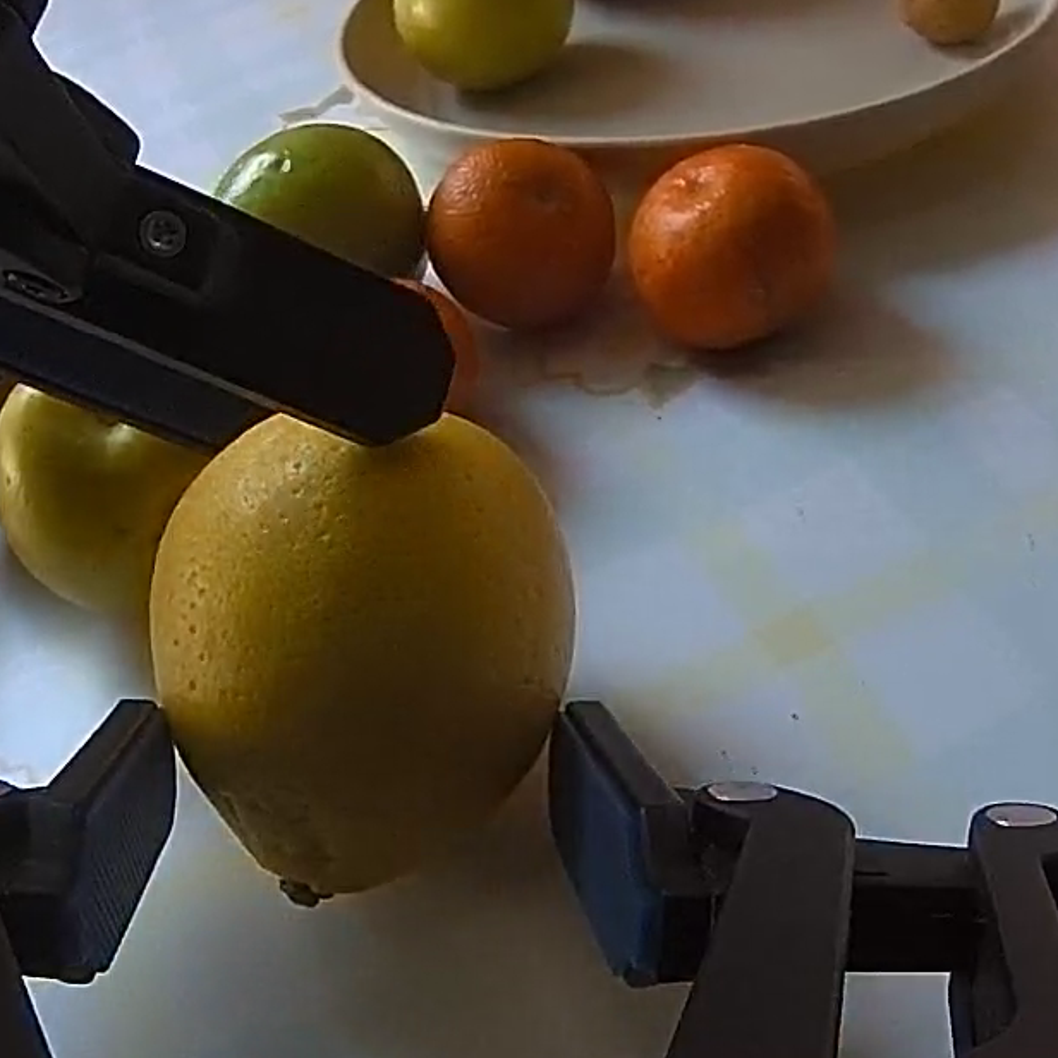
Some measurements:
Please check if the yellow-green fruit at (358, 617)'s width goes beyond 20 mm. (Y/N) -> Y
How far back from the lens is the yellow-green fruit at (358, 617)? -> about 12.9 cm
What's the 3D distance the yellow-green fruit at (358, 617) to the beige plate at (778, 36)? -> about 25.6 cm
